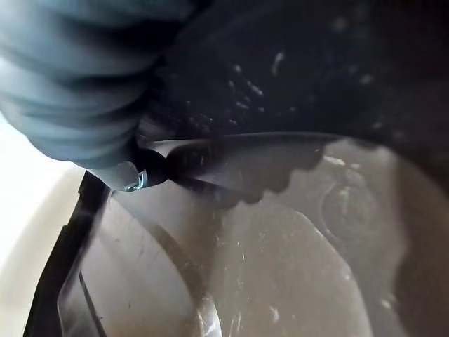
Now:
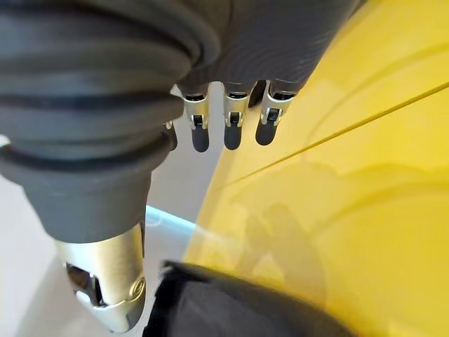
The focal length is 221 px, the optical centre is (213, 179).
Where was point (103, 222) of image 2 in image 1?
moved
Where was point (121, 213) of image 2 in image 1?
on the gripper
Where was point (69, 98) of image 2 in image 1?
moved
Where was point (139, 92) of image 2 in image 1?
on the gripper
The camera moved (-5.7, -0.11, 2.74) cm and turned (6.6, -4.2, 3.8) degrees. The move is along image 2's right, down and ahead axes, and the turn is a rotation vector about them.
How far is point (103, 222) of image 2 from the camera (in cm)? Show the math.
Match in image 1: it moved, so can't triangulate
Depth by eye ≈ 6.5 cm
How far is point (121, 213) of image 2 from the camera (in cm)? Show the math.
Match in image 1: it moves with the camera, so can't triangulate
Depth by eye ≈ 6.6 cm
